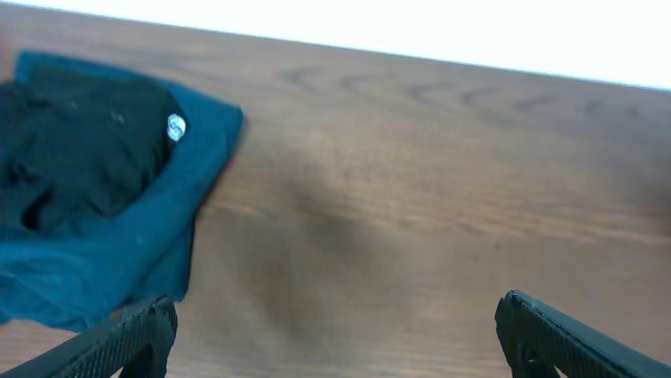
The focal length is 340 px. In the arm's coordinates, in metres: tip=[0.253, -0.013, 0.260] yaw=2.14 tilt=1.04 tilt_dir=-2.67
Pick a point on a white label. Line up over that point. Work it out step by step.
White label: pixel (175, 121)
Spot straight below the gripper: below the image
Error right in the image ≈ -0.148 m
Error up in the image ≈ 0.238 m
Image right, in the arm's axes = (cos(yaw), sin(yaw)) = (cos(2.14), sin(2.14)) = (-0.539, 0.842)
Image up, in the arm's axes = (-sin(yaw), cos(yaw)) = (-0.842, -0.539)
Move = error right × image right + error up × image up = -0.148 × (-0.539, 0.842) + 0.238 × (-0.842, -0.539) = (-0.121, -0.253) m
Target = tip + move = (0.253, -0.013) + (-0.121, -0.253) = (0.132, -0.266) m
Distance to move = √((-0.121)² + (-0.253)²) = 0.280 m
Already lined up (within 0.02 m)? 0.280 ≥ 0.02, so no
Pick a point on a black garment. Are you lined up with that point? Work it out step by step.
Black garment: pixel (87, 145)
Spot straight below the gripper: below the image
Error right in the image ≈ -0.190 m
Error up in the image ≈ 0.161 m
Image right, in the arm's axes = (cos(yaw), sin(yaw)) = (cos(2.14), sin(2.14)) = (-0.539, 0.842)
Image up, in the arm's axes = (-sin(yaw), cos(yaw)) = (-0.842, -0.539)
Move = error right × image right + error up × image up = -0.190 × (-0.539, 0.842) + 0.161 × (-0.842, -0.539) = (-0.033, -0.247) m
Target = tip + move = (0.253, -0.013) + (-0.033, -0.247) = (0.220, -0.260) m
Distance to move = √((-0.033)² + (-0.247)²) = 0.249 m
Lined up (within 0.02 m)? 0.249 ≥ 0.02, so no
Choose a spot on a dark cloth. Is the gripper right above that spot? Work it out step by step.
Dark cloth: pixel (110, 261)
Spot straight below the gripper: below the image
Error right in the image ≈ -0.161 m
Error up in the image ≈ 0.078 m
Image right, in the arm's axes = (cos(yaw), sin(yaw)) = (cos(2.14), sin(2.14)) = (-0.539, 0.842)
Image up, in the arm's axes = (-sin(yaw), cos(yaw)) = (-0.842, -0.539)
Move = error right × image right + error up × image up = -0.161 × (-0.539, 0.842) + 0.078 × (-0.842, -0.539) = (0.021, -0.178) m
Target = tip + move = (0.253, -0.013) + (0.021, -0.178) = (0.274, -0.191) m
Distance to move = √(0.021² + (-0.178)²) = 0.179 m
Lined up (within 0.02 m)? 0.179 ≥ 0.02, so no
